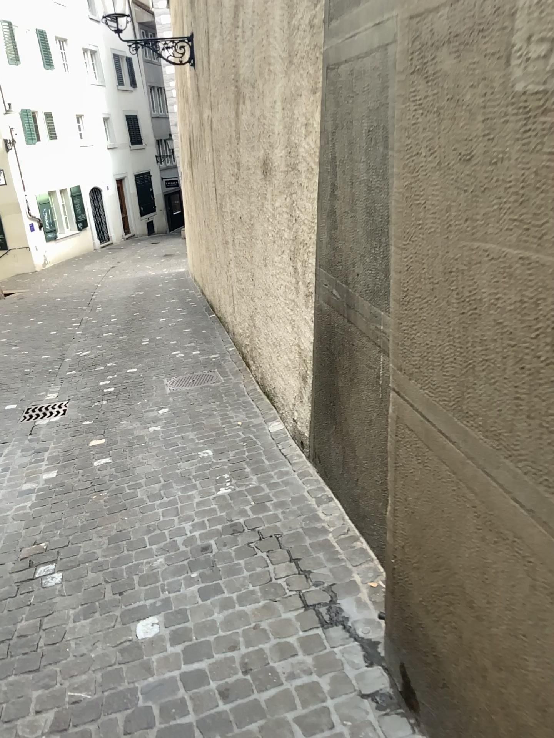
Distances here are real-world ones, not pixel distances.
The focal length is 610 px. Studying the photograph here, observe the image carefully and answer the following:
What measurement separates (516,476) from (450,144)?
617 mm

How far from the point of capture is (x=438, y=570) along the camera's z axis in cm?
146

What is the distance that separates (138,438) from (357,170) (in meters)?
2.81

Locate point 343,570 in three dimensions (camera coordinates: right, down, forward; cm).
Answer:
(27, 84, 245)

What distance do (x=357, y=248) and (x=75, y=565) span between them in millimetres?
1880

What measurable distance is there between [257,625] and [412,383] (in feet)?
4.01

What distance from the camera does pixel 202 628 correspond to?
2.23 meters

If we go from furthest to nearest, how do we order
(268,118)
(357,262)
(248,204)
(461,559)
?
(248,204)
(268,118)
(357,262)
(461,559)

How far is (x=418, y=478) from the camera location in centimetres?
151

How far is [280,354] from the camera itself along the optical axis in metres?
3.89

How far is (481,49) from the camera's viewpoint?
1.01 meters

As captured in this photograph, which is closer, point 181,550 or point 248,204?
point 181,550

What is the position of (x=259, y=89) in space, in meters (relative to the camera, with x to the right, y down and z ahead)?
(-0.10, -1.71, 3.87)

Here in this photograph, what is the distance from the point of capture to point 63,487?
3.65 metres

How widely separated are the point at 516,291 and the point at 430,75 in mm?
502

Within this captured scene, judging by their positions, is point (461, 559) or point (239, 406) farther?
point (239, 406)

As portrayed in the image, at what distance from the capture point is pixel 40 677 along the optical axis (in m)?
2.10

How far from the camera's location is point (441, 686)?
154 cm

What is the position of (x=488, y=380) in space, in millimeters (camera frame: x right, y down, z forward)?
(385, 36, 1113)

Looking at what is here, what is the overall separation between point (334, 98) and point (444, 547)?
1579 mm

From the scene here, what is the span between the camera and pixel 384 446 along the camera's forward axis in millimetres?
2227

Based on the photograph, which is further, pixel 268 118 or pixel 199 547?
pixel 268 118

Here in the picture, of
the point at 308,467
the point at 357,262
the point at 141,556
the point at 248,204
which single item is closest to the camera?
the point at 357,262
